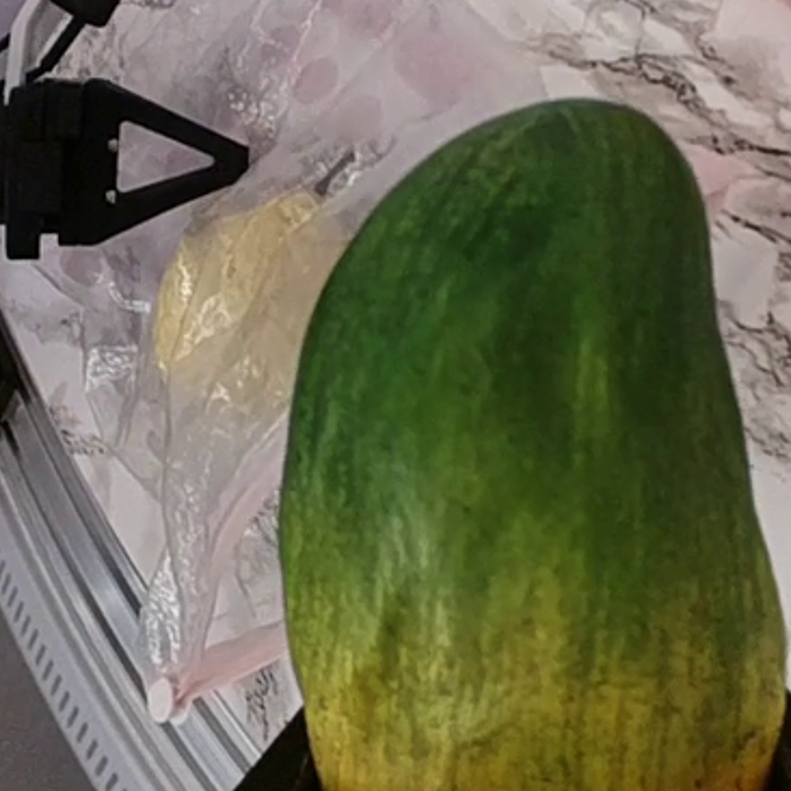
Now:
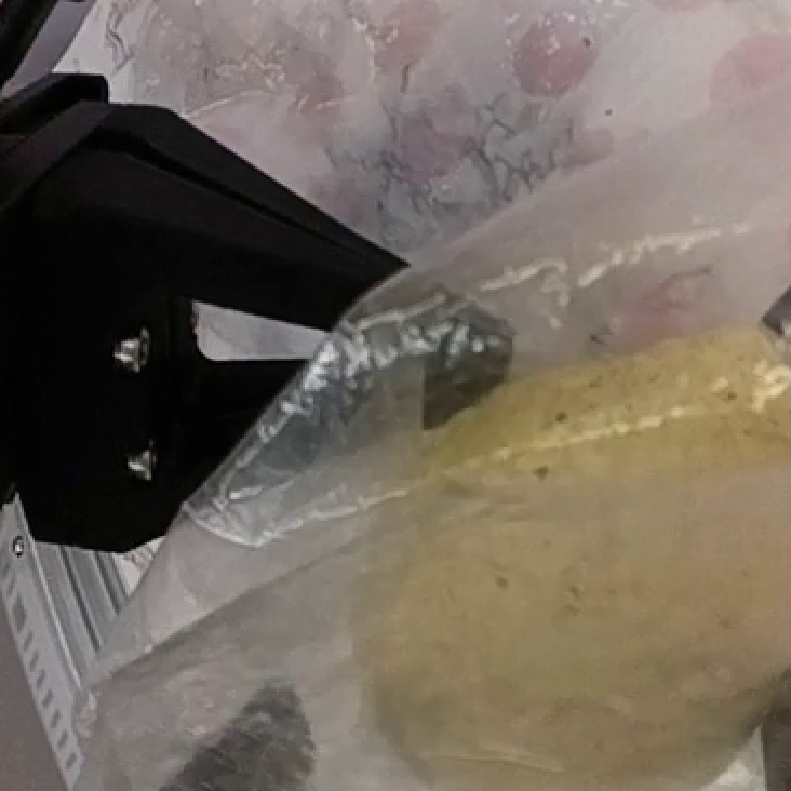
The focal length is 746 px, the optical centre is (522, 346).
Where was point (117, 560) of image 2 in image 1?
[73, 457]
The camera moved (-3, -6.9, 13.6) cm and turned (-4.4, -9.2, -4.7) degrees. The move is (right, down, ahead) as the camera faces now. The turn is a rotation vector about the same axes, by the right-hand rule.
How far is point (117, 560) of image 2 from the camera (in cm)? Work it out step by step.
Match in image 1: (73, 457)
Lens distortion: too large to triangulate
Depth ≈ 25.3 cm
